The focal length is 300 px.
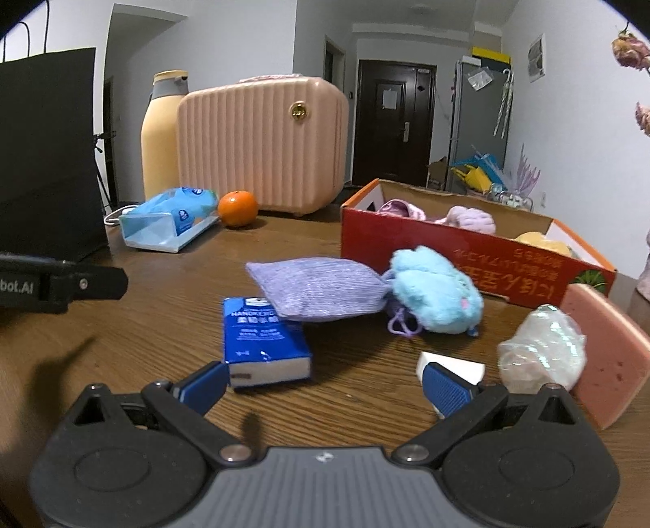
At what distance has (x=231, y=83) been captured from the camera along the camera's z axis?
232.7cm

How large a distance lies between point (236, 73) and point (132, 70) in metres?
1.777

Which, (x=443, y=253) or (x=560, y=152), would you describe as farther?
(x=560, y=152)

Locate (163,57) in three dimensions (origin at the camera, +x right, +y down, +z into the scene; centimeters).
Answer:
(-188.8, -273.2, 230.8)

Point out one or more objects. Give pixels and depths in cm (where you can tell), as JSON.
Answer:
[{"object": "blue handkerchief pack", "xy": [260, 341], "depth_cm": 18.5}, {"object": "lilac knit pouch", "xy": [321, 288], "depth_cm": 19.1}, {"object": "light blue plush toy", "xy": [437, 291], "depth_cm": 21.5}, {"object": "red cardboard box", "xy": [467, 252], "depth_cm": 27.7}, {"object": "white wedge sponge", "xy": [455, 366]}, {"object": "pink sponge", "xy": [605, 358]}]

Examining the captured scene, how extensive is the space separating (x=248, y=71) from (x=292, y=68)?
0.459 meters

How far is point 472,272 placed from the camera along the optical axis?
0.286m

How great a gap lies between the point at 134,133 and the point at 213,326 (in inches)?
163.09

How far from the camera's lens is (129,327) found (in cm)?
22.6

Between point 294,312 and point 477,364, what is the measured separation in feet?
0.404

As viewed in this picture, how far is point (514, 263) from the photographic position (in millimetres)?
263

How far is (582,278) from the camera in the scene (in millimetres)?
240

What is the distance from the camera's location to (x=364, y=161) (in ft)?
14.721

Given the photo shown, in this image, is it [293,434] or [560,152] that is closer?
[293,434]

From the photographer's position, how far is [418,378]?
197 millimetres

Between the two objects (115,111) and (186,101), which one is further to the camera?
(115,111)

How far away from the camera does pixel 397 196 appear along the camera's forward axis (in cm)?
48.9

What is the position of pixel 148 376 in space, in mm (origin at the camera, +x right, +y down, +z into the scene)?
(-125, 59, 183)
